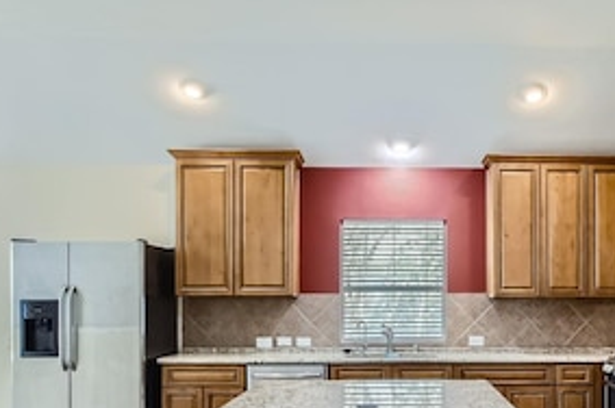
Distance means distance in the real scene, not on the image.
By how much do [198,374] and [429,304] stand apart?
1948 mm

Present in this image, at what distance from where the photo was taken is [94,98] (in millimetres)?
5321

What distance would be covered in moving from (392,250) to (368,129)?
1.04m

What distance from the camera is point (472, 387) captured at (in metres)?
3.09

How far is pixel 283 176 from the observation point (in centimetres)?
541

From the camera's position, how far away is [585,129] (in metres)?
4.98

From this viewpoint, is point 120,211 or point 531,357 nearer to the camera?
point 531,357

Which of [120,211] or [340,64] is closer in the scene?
[340,64]

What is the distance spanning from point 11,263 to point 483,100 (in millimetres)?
3679

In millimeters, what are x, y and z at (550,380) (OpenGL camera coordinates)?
(1858, -1347, -4661)

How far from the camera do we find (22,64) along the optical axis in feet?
16.7

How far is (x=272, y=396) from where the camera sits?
2.97m

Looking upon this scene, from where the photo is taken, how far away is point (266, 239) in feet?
17.6

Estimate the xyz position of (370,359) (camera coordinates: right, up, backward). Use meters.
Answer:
(0.49, -1.20, -4.92)

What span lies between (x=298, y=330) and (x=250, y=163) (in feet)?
4.70

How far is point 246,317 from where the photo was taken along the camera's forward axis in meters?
5.64

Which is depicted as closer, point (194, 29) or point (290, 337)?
point (194, 29)

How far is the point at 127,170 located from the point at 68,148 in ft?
1.48

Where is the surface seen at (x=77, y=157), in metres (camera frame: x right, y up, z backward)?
(-1.80, 0.33, -5.82)

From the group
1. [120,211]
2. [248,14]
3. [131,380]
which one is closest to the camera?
[248,14]

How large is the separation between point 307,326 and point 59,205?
2.24 metres

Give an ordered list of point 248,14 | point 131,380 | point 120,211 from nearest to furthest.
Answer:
point 248,14 < point 131,380 < point 120,211

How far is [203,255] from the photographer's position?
17.7 feet
